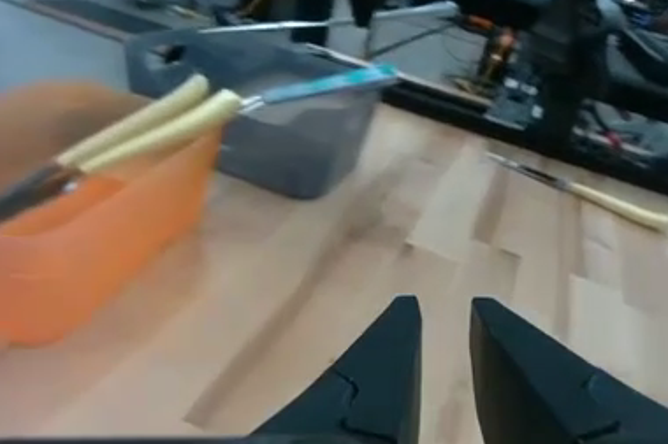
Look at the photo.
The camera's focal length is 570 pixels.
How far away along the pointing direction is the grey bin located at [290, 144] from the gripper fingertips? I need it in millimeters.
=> 342 mm
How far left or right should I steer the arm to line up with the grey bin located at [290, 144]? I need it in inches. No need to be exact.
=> 4 in to the left
